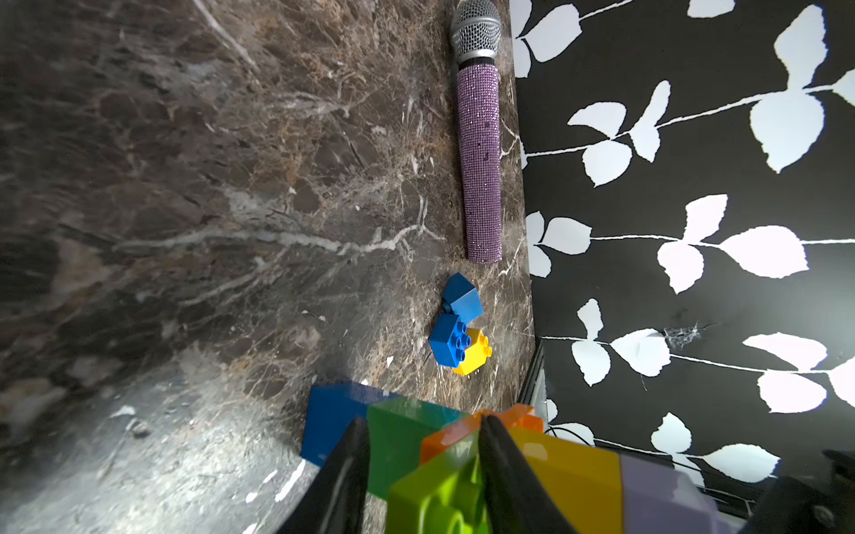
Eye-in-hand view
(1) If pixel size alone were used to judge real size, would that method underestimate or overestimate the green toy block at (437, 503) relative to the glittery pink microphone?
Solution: overestimate
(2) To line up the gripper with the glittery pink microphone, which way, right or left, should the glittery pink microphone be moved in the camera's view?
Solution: left
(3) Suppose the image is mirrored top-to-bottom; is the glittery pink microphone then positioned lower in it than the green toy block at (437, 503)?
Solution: yes
